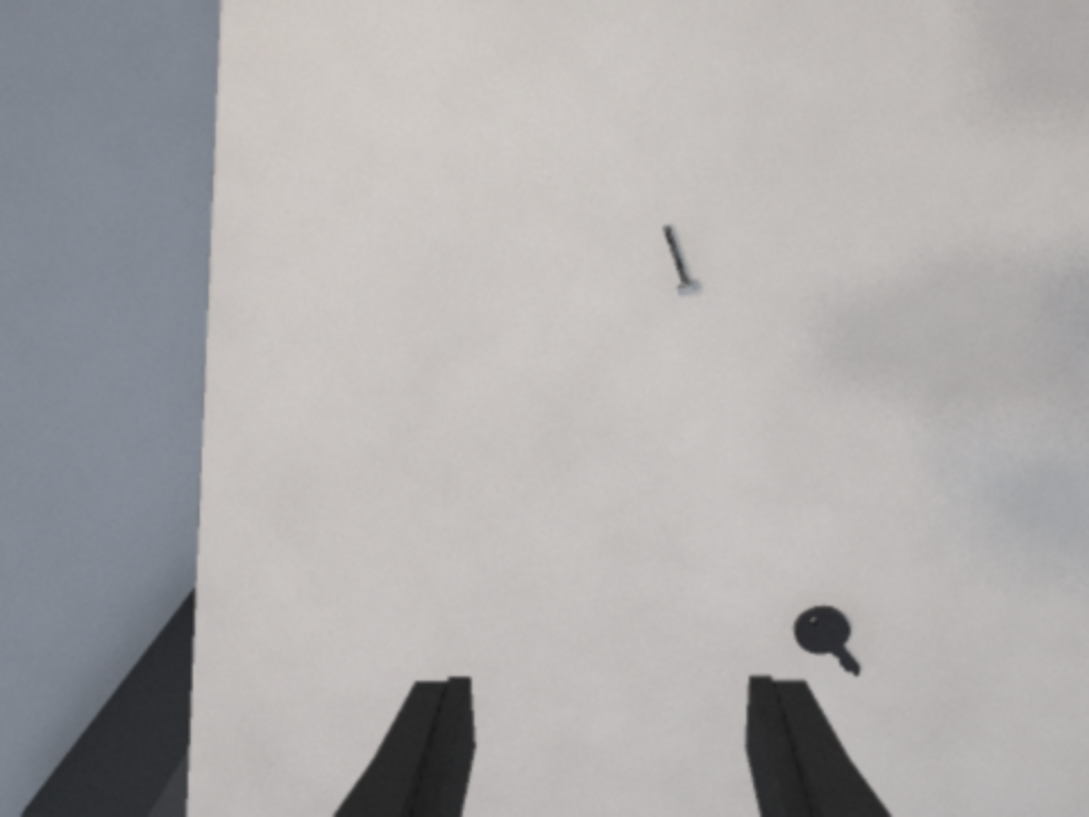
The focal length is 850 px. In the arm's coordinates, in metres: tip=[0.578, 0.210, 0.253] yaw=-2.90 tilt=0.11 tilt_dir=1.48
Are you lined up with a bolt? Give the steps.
Bolt: pixel (684, 284)
Where the gripper would land: (630, 214)
Error right in the image ≈ 0.019 m
Error up in the image ≈ -0.024 m
Image right, in the arm's axes = (cos(yaw), sin(yaw)) = (cos(-2.90), sin(-2.90)) = (-0.971, -0.239)
Image up, in the arm's axes = (-sin(yaw), cos(yaw)) = (0.239, -0.971)
Move = error right × image right + error up × image up = 0.019 × (-0.971, -0.239) + (-0.024) × (0.239, -0.971) = (-0.024, 0.019) m
New position = tip + move = (0.578, 0.210) + (-0.024, 0.019) = (0.554, 0.229) m
Length of the move = √((-0.024)² + 0.019²) = 0.031 m
Lined up (within 0.02 m)? 0.031 ≥ 0.02, so no
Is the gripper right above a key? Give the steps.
Key: pixel (826, 634)
Where the gripper would land: (630, 214)
Error right in the image ≈ 0.085 m
Error up in the image ≈ -0.181 m
Image right, in the arm's axes = (cos(yaw), sin(yaw)) = (cos(-2.90), sin(-2.90)) = (-0.971, -0.239)
Image up, in the arm's axes = (-sin(yaw), cos(yaw)) = (0.239, -0.971)
Move = error right × image right + error up × image up = 0.085 × (-0.971, -0.239) + (-0.181) × (0.239, -0.971) = (-0.126, 0.155) m
New position = tip + move = (0.578, 0.210) + (-0.126, 0.155) = (0.452, 0.365) m
Length of the move = √((-0.126)² + 0.155²) = 0.200 m
Lined up (within 0.02 m)? 0.200 ≥ 0.02, so no
